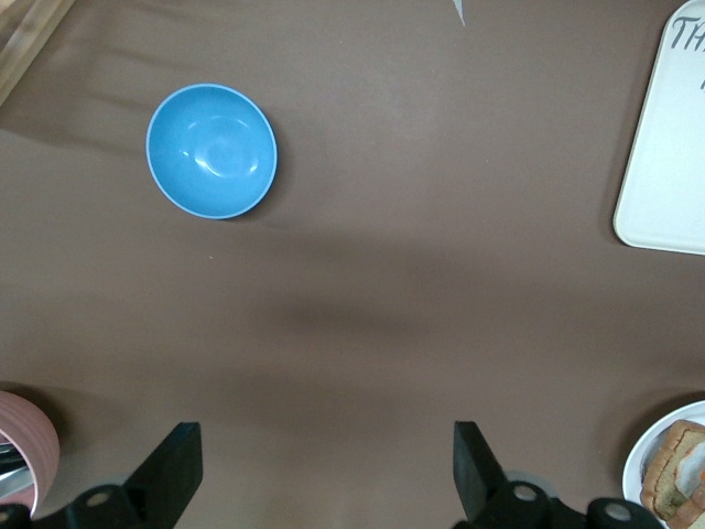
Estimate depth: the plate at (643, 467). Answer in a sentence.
The plate at (643, 467) has a depth from the camera of 56.6 cm.
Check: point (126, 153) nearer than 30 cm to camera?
nope
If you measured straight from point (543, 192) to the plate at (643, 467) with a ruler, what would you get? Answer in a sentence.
The estimated distance from the plate at (643, 467) to point (543, 192) is 39.9 cm.
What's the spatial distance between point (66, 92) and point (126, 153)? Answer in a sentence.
distance from point (66, 92) to point (126, 153) is roughly 8.8 cm
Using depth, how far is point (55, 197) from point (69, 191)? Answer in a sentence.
The direct distance between point (55, 197) and point (69, 191) works out to 2.0 cm.
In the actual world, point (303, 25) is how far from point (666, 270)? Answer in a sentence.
Point (303, 25) and point (666, 270) sit about 51.4 cm from each other.
